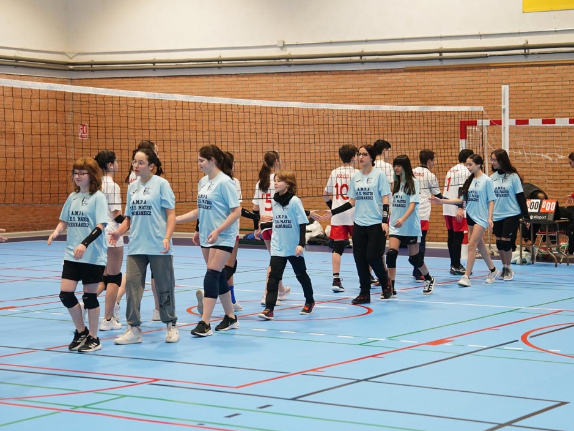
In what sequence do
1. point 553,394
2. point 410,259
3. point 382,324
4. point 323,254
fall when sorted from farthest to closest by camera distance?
point 323,254 → point 410,259 → point 382,324 → point 553,394

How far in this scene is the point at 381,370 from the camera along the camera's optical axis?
6975mm

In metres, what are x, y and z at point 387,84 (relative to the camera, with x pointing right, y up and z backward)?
(2.22, 2.89, -18.82)

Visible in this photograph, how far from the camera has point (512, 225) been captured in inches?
501

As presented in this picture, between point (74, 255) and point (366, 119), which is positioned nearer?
point (74, 255)

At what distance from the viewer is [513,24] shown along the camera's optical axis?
57.7ft

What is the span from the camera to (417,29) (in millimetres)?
18433

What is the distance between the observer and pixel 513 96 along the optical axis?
17694 millimetres

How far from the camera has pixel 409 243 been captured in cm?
1190

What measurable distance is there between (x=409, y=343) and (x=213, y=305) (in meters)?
1.98

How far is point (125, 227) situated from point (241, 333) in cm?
161

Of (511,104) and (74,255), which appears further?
(511,104)

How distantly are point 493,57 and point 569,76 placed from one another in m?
1.60

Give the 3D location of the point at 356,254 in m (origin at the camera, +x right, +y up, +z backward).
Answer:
(0.86, -0.49, -10.63)

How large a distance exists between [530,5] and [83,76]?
37.2 feet

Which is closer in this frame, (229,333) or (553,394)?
(553,394)

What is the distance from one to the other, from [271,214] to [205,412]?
17.3 ft

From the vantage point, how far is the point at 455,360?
739 cm

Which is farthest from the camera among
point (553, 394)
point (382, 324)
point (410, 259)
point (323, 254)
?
point (323, 254)

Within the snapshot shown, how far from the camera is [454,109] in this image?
50.5ft

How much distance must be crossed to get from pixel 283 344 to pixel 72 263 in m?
2.12

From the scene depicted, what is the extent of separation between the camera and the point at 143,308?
10273 mm

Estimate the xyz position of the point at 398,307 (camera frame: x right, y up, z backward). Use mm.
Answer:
(1357, -1123, -10402)
